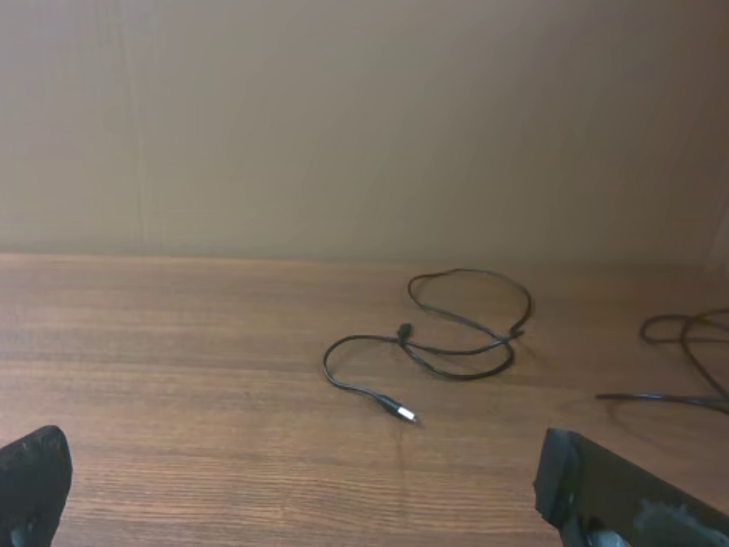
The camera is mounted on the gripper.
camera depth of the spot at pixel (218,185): 0.592m
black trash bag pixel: black trash bag not found
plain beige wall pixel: (285,122)
